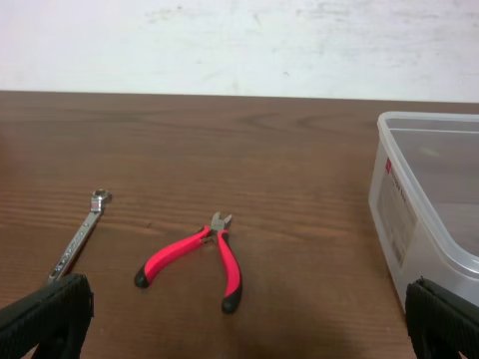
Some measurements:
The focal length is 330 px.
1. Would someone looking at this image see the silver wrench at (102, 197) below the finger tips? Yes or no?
no
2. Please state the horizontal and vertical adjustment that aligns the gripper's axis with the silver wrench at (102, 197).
left by 157 mm, then down by 96 mm
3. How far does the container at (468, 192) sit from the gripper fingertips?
around 345 mm
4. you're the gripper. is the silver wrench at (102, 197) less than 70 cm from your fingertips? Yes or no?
yes
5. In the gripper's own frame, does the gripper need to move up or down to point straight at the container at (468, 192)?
down
